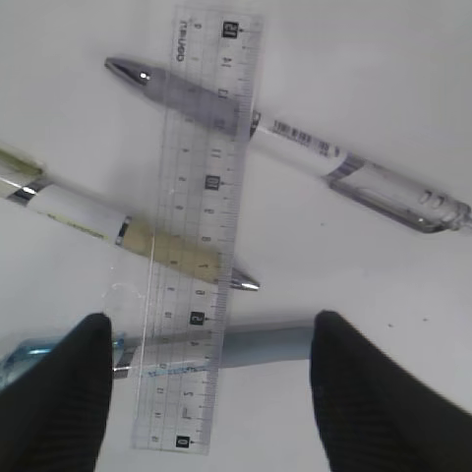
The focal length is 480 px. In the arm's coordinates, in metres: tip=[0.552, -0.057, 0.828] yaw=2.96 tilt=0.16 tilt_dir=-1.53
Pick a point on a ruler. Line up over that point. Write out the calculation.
Ruler: pixel (198, 236)
Spot straight below the gripper: (214, 280)
Offset right in the image ~ -0.006 m
Offset up in the image ~ 0.016 m
Image right, in the arm's axes = (cos(yaw), sin(yaw)) = (cos(2.96), sin(2.96)) = (-0.984, 0.181)
Image up, in the arm's axes = (-sin(yaw), cos(yaw)) = (-0.181, -0.984)
Move = offset right * image right + offset up * image up = -0.006 * (-0.984, 0.181) + 0.016 * (-0.181, -0.984) = (0.003, -0.017) m
Goal = tip + move = (0.552, -0.057) + (0.003, -0.017) = (0.555, -0.074) m
Distance to move = sqrt(0.003**2 + (-0.017)**2) = 0.017 m
Lined up already (within 0.02 m)? 0.017 < 0.02, so yes
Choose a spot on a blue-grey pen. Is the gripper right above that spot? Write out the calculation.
Blue-grey pen: pixel (183, 356)
Spot straight below the gripper: (214, 280)
Offset right in the image ~ -0.011 m
Offset up in the image ~ -0.028 m
Image right, in the arm's axes = (cos(yaw), sin(yaw)) = (cos(2.96), sin(2.96)) = (-0.984, 0.181)
Image up, in the arm's axes = (-sin(yaw), cos(yaw)) = (-0.181, -0.984)
Move = offset right * image right + offset up * image up = -0.011 * (-0.984, 0.181) + (-0.028) * (-0.181, -0.984) = (0.016, 0.026) m
Goal = tip + move = (0.552, -0.057) + (0.016, 0.026) = (0.568, -0.031) m
Distance to move = sqrt(0.016**2 + 0.026**2) = 0.031 m
Lined up (within 0.02 m)? 0.031 >= 0.02, so no
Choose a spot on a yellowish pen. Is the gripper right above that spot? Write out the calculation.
Yellowish pen: pixel (75, 211)
Spot straight below the gripper: (214, 280)
Offset right in the image ~ -0.048 m
Offset up in the image ~ 0.025 m
Image right, in the arm's axes = (cos(yaw), sin(yaw)) = (cos(2.96), sin(2.96)) = (-0.984, 0.181)
Image up, in the arm's axes = (-sin(yaw), cos(yaw)) = (-0.181, -0.984)
Move = offset right * image right + offset up * image up = -0.048 * (-0.984, 0.181) + 0.025 * (-0.181, -0.984) = (0.043, -0.033) m
Goal = tip + move = (0.552, -0.057) + (0.043, -0.033) = (0.595, -0.090) m
Distance to move = sqrt(0.043**2 + (-0.033)**2) = 0.054 m
Lined up (within 0.02 m)? 0.054 >= 0.02, so no
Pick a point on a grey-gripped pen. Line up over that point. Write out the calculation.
Grey-gripped pen: pixel (301, 147)
Spot straight below the gripper: (214, 280)
Offset right in the image ~ 0.027 m
Offset up in the image ~ 0.047 m
Image right, in the arm's axes = (cos(yaw), sin(yaw)) = (cos(2.96), sin(2.96)) = (-0.984, 0.181)
Image up, in the arm's axes = (-sin(yaw), cos(yaw)) = (-0.181, -0.984)
Move = offset right * image right + offset up * image up = 0.027 * (-0.984, 0.181) + 0.047 * (-0.181, -0.984) = (-0.035, -0.041) m
Goal = tip + move = (0.552, -0.057) + (-0.035, -0.041) = (0.517, -0.098) m
Distance to move = sqrt((-0.035)**2 + (-0.041)**2) = 0.054 m
Lined up already (within 0.02 m)? 0.054 >= 0.02, so no
